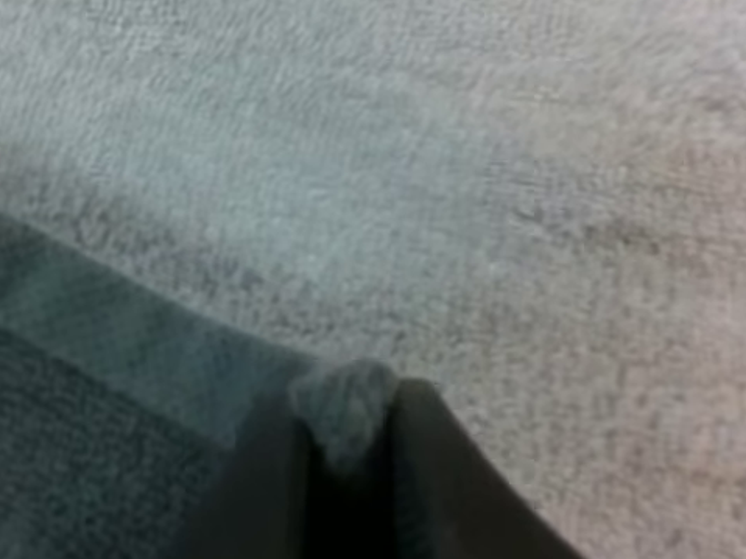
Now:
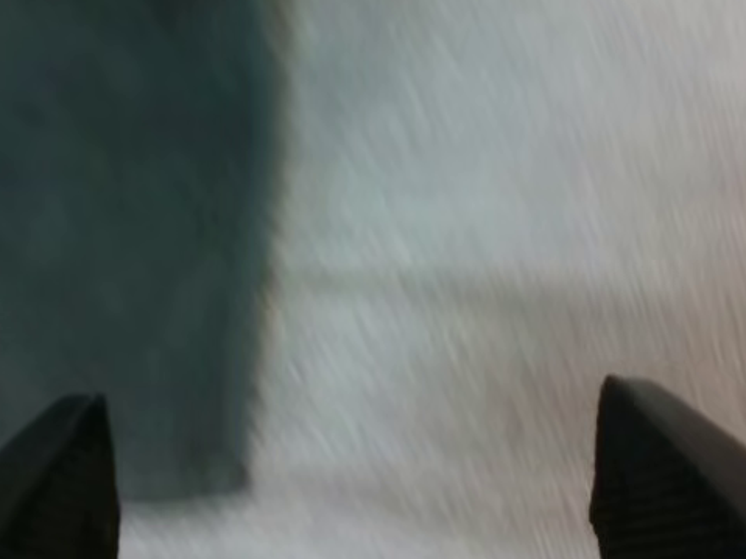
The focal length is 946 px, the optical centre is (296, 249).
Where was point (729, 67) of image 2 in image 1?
out of view
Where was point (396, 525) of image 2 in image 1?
out of view
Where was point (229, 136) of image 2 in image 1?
out of view
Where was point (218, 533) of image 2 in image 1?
out of view
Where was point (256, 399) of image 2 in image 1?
out of view
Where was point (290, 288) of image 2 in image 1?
out of view
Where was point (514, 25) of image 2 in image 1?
out of view
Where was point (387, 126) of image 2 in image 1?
out of view
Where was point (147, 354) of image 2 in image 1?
out of view
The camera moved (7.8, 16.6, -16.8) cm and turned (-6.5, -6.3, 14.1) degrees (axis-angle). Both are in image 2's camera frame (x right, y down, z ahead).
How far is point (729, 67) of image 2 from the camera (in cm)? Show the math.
Match in image 1: out of view, so can't triangulate
Depth ≈ 30.3 cm
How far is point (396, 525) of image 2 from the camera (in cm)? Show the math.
Match in image 1: out of view, so can't triangulate
Depth ≈ 29.7 cm
